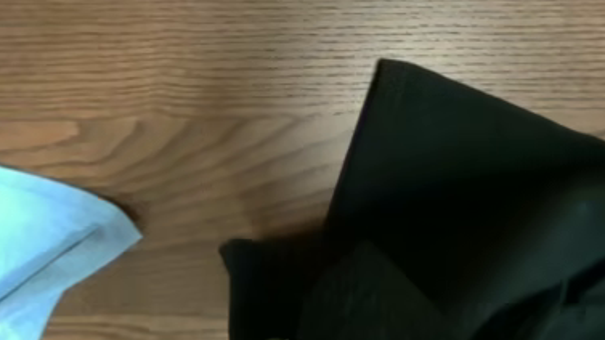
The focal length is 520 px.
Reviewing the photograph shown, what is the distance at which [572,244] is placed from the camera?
306mm

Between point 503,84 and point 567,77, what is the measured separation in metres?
0.039

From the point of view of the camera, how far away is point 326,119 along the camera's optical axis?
31.7cm

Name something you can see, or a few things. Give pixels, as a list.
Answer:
- black shirt (512, 246)

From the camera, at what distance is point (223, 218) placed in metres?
0.323

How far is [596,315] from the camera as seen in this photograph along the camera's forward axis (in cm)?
31.6

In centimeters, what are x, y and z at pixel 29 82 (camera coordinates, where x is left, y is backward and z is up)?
(16.4, -31.5, 5.3)

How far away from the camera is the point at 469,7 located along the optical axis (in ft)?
1.016

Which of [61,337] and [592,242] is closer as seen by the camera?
[592,242]

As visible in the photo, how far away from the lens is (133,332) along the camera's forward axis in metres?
0.331

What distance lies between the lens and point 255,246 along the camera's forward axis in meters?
0.325

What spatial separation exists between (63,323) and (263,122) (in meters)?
0.182

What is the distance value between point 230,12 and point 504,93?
172mm

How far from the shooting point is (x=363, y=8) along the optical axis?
0.310 m

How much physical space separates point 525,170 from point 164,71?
227mm

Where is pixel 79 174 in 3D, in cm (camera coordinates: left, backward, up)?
(13.7, -32.1, -0.3)
